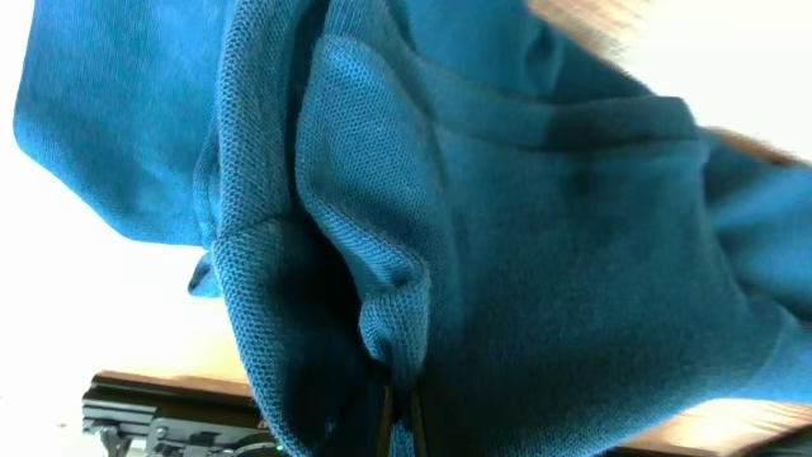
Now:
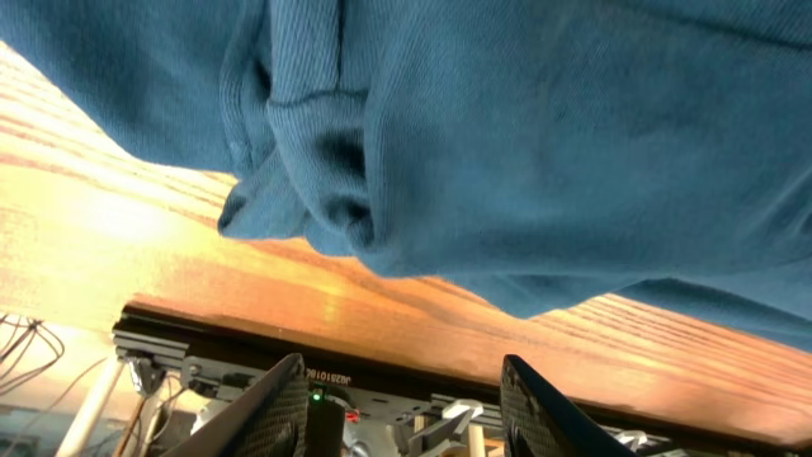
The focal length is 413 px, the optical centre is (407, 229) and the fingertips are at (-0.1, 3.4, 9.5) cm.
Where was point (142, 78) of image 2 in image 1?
[135, 180]
